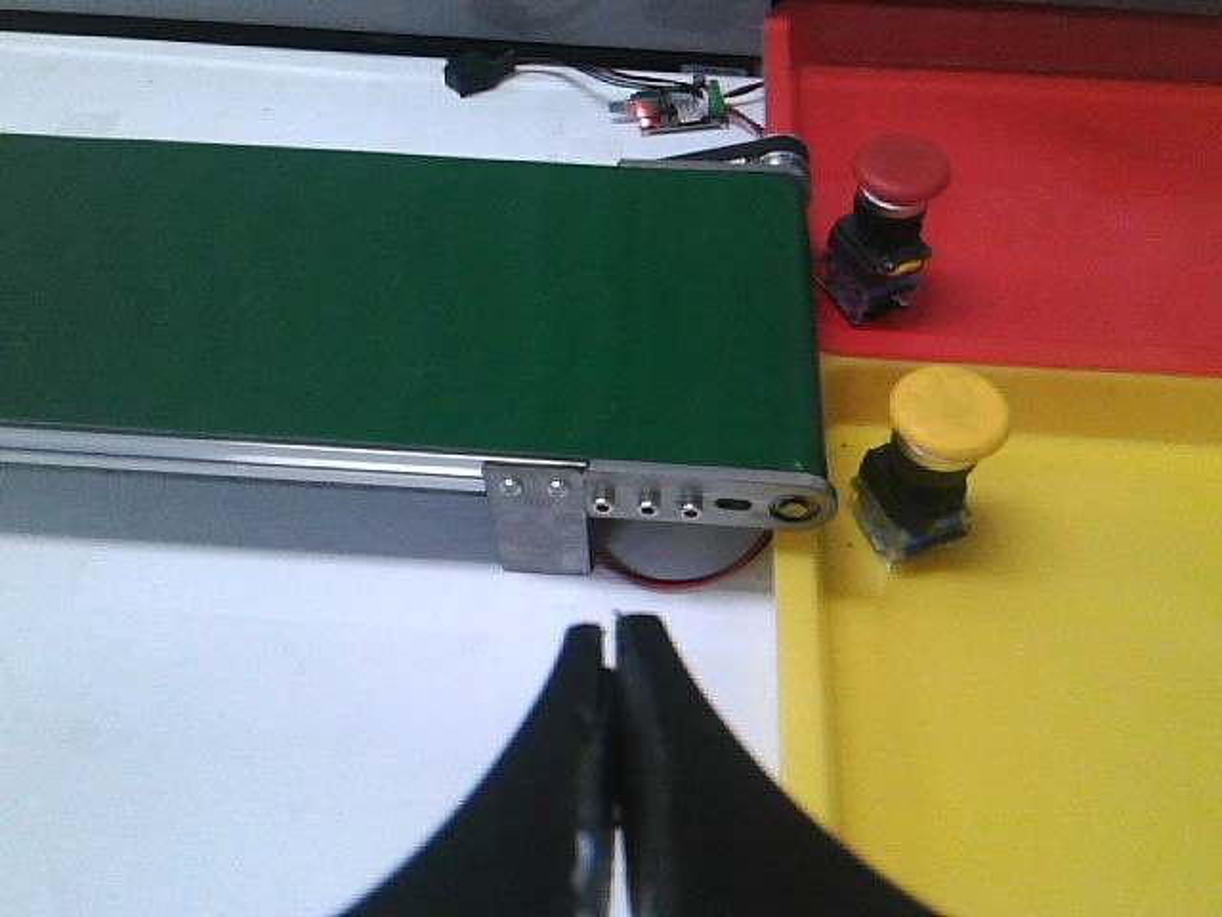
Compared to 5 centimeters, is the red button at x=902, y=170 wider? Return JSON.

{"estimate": false}

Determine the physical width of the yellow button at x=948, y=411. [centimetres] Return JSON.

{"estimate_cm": 3.6}

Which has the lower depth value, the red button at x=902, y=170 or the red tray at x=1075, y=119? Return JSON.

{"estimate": "red button"}

